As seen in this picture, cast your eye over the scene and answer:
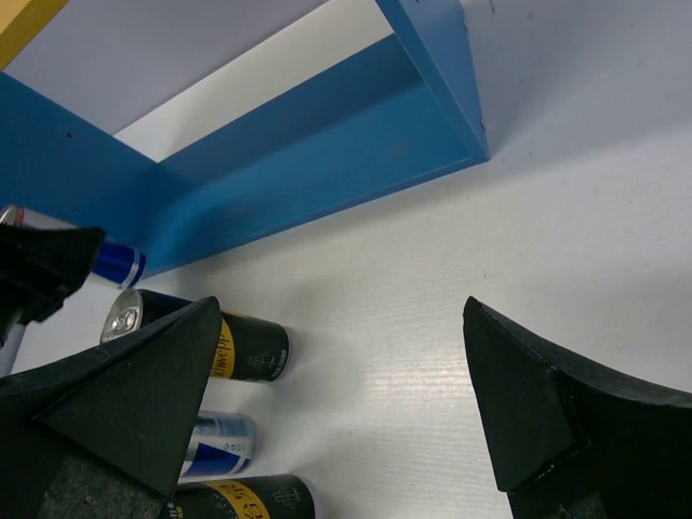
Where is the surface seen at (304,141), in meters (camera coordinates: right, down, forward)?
(-0.057, -0.133, 0.484)

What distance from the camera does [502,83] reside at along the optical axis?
0.37 meters

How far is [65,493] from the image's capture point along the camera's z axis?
75 millimetres

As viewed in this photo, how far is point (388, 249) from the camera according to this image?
378mm

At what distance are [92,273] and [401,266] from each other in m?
0.42

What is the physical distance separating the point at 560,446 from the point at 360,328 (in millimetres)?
290

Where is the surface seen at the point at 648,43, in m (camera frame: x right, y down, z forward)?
(0.220, -0.160, 0.315)

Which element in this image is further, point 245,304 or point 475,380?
point 245,304

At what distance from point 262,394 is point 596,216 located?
0.32 m

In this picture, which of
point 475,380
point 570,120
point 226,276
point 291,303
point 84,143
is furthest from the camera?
point 84,143

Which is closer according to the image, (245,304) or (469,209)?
(469,209)

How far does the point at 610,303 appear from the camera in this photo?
0.879 feet

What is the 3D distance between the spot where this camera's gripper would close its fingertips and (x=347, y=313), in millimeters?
230

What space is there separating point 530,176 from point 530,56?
4.77 inches

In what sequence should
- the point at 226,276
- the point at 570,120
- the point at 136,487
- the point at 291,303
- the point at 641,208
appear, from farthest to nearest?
the point at 226,276, the point at 291,303, the point at 570,120, the point at 641,208, the point at 136,487

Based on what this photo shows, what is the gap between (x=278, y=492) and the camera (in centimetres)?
30.1

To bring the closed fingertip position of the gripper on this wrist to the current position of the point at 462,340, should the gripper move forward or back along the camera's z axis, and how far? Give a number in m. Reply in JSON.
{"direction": "forward", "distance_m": 0.163}

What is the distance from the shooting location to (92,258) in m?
0.41

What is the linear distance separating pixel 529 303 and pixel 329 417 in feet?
0.60

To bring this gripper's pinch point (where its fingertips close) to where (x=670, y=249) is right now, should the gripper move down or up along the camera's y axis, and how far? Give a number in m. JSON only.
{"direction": "up", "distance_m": 0.024}

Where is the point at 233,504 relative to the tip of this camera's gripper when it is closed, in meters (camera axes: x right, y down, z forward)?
(-0.070, 0.135, 0.112)

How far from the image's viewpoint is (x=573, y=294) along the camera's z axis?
0.28m

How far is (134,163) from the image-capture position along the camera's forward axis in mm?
634

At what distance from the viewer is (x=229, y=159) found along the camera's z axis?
0.56 meters

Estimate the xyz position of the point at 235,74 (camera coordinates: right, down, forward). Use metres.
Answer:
(-0.185, -0.284, 0.653)

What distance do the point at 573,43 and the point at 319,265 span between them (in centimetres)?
29.3
